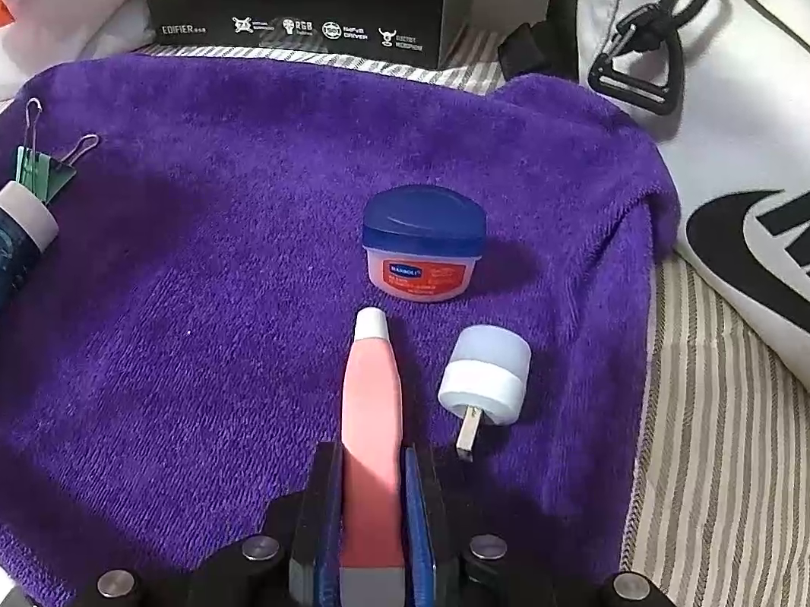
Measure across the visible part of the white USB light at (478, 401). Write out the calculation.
Actual span ≈ 3.6 cm
Edges: (462, 456), (502, 328)
Apparent span = √((502 − 462)² + (456 − 328)²) = 134 px
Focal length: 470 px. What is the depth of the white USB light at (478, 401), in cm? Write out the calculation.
Depth = focal length × actual span / apparent span = 470 × 3.6 / 134 = 12.6 cm
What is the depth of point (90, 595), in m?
0.058
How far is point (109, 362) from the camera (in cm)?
14.5
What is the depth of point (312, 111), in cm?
18.2
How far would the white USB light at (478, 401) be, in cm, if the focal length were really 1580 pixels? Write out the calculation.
Depth = focal length × actual span / apparent span = 1580 × 3.6 / 134 = 42.4 cm
